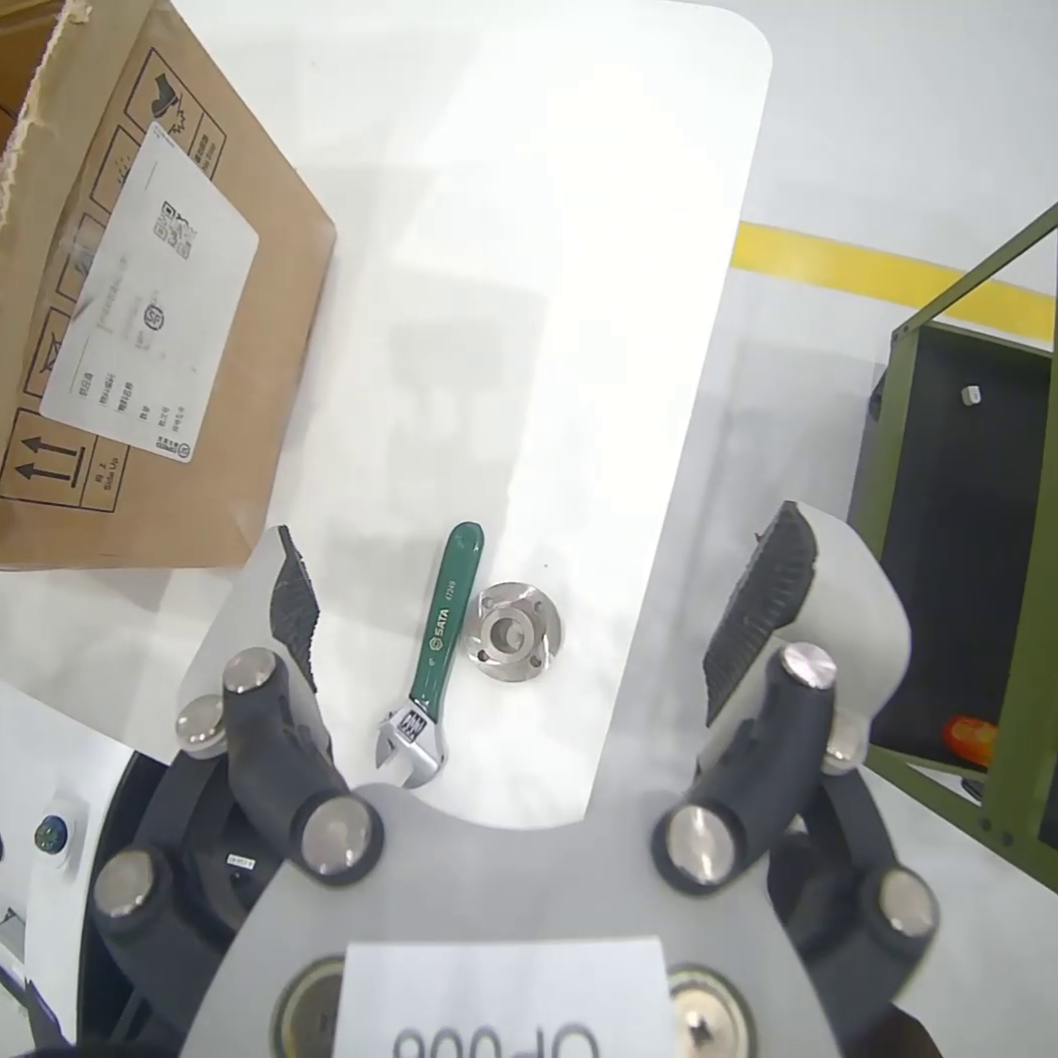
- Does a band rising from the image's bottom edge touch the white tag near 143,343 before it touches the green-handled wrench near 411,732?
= no
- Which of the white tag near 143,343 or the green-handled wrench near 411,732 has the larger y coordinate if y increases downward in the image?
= the green-handled wrench
